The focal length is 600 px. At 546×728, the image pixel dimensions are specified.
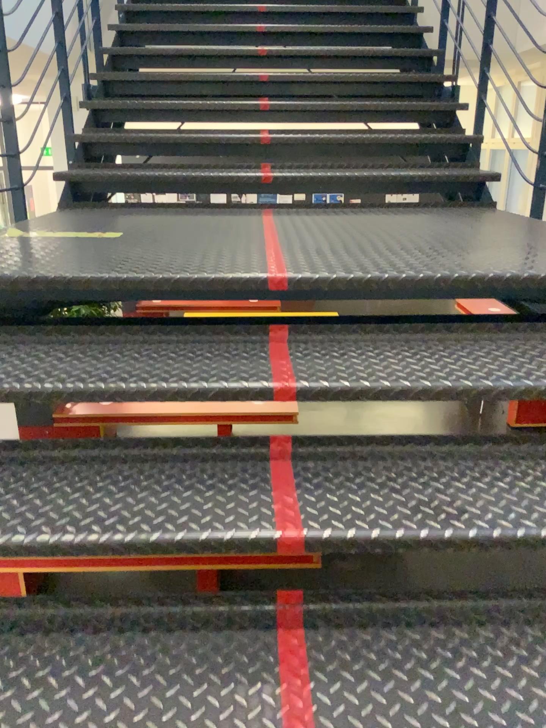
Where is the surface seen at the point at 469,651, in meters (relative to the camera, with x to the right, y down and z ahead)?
(0.34, 0.51, 1.04)

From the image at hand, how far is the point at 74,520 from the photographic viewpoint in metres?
1.11

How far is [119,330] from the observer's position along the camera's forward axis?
156 centimetres

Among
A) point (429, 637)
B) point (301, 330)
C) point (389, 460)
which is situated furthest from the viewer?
point (301, 330)

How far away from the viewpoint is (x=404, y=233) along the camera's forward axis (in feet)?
6.95

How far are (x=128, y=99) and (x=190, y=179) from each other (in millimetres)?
916

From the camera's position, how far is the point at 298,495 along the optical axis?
3.96 ft

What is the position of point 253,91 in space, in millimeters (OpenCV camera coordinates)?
(-113, -1592, 3627)

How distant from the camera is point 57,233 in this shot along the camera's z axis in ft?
6.74

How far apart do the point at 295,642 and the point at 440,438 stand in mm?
563

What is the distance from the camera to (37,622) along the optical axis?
1104 millimetres

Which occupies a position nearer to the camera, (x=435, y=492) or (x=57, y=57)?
(x=435, y=492)

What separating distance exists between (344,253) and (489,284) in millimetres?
451

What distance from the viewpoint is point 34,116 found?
8.79ft

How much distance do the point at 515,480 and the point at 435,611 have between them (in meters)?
0.31

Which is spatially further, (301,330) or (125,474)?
(301,330)

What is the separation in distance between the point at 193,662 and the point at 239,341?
0.74m

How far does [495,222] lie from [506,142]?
2.80ft

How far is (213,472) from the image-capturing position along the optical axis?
1.27 metres

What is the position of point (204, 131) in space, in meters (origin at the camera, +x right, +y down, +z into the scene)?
(-0.37, -1.24, 3.34)

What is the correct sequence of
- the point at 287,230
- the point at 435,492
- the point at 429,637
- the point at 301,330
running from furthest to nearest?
1. the point at 287,230
2. the point at 301,330
3. the point at 435,492
4. the point at 429,637

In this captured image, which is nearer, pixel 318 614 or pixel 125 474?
pixel 318 614

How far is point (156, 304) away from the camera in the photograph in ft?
5.16
